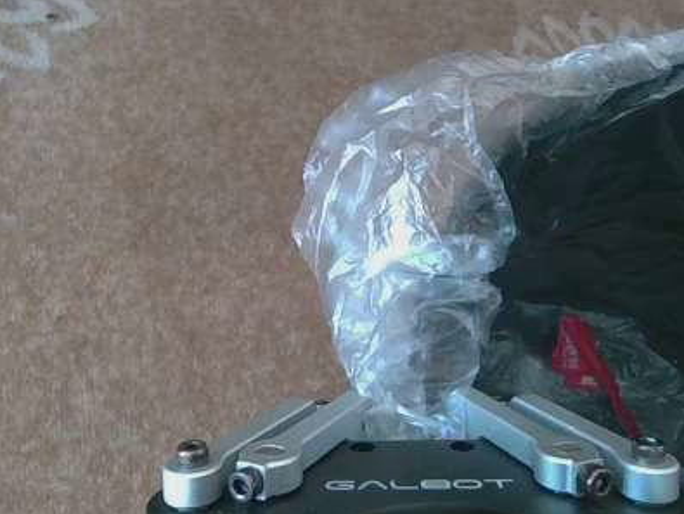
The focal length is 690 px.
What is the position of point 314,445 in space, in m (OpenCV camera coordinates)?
(-0.006, 0.039, 0.144)

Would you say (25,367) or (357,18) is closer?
(25,367)

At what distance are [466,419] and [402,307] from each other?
3.0 cm

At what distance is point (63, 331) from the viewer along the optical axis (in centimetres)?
44.4

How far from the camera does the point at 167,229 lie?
0.49 meters

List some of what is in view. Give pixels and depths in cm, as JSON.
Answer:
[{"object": "liner", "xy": [402, 236], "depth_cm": 15.9}]

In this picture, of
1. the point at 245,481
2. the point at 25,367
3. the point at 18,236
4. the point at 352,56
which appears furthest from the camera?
the point at 352,56

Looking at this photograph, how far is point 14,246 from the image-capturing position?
46.3 cm

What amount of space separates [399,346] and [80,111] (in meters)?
0.44

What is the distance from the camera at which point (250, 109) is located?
0.55 metres

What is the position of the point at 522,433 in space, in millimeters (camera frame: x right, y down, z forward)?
(38, 37, 143)

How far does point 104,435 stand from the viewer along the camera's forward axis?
0.42 metres

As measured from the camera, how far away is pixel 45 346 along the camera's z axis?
438 mm

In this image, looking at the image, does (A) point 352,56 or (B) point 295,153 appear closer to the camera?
(B) point 295,153

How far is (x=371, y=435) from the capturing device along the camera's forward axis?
0.535 ft

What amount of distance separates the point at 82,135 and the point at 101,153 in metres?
0.02

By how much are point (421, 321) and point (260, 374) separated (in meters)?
0.31

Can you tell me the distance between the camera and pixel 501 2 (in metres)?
0.66
